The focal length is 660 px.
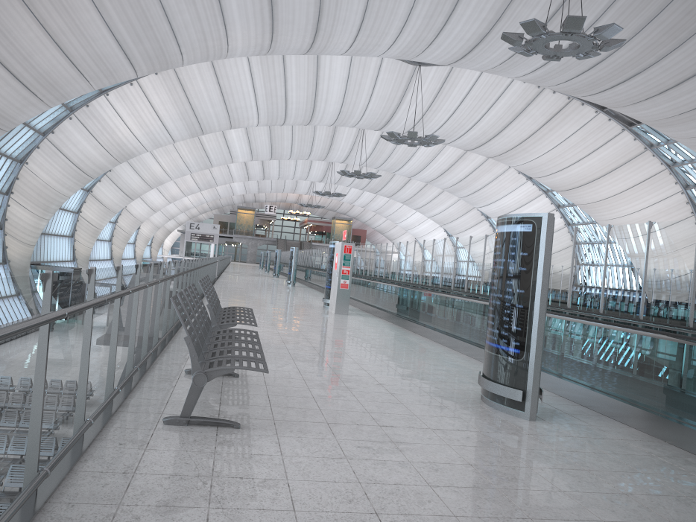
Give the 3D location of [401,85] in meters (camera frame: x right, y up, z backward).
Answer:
(3.50, 11.56, -43.32)

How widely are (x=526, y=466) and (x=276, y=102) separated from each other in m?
42.2

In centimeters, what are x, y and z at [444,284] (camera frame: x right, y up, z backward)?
(249, -62, -1709)

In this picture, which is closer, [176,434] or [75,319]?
[75,319]

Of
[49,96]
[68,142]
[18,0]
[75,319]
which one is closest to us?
[75,319]

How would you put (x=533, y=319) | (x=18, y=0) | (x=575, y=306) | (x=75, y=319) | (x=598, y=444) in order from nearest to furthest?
(x=75, y=319) → (x=598, y=444) → (x=533, y=319) → (x=575, y=306) → (x=18, y=0)

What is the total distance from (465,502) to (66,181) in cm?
4533

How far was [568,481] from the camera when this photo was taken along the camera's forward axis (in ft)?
13.8

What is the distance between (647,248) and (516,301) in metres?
3.56

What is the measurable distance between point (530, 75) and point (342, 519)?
33753mm

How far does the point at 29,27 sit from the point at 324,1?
36.6 ft

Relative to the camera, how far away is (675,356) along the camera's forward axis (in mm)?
5764

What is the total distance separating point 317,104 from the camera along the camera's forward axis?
1782 inches

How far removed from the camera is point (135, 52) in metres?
27.4

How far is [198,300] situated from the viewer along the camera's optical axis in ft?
21.2

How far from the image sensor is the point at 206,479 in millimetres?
3607

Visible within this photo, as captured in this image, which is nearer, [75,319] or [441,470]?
[75,319]

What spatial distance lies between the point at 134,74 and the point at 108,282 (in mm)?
27884

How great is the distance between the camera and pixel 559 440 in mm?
5309

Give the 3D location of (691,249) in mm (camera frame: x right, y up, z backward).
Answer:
(4124, 143, -7928)

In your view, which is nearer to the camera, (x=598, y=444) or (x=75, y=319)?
(x=75, y=319)

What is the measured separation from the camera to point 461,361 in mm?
9663

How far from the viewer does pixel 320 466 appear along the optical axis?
4027 millimetres
